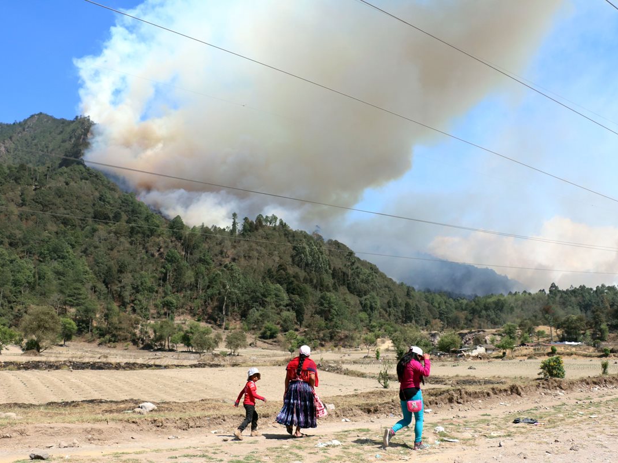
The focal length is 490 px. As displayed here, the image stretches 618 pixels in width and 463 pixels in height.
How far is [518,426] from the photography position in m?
12.8

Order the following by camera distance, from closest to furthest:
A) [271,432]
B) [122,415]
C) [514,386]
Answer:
[271,432] → [122,415] → [514,386]

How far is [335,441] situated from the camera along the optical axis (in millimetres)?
10610

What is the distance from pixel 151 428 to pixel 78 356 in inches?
2346

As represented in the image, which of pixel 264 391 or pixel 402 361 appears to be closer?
pixel 402 361

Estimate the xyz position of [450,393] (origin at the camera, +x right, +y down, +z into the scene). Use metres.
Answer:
(5.62, 6.43, 19.71)

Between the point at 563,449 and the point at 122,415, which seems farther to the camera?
the point at 122,415

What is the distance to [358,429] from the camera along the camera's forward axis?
12975mm

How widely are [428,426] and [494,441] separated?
2.59 metres

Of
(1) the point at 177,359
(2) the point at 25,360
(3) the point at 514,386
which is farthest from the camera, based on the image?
(1) the point at 177,359

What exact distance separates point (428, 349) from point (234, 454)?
240ft

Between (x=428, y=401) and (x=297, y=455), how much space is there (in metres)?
10.5

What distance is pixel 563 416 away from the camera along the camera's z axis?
1419cm

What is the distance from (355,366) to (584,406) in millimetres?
45762

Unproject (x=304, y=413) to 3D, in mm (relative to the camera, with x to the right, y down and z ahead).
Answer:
(-94, 4131, 11192)

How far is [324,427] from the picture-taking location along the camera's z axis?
13.5 meters

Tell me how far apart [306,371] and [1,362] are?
1806 inches

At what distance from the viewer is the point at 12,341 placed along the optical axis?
75.8 m

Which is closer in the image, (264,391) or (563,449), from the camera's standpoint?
(563,449)

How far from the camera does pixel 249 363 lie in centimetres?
6127

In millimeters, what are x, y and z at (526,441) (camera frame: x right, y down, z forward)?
(4481, 4344, 10268)

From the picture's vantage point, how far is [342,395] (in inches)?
995

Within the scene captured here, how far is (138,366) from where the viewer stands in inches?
2032
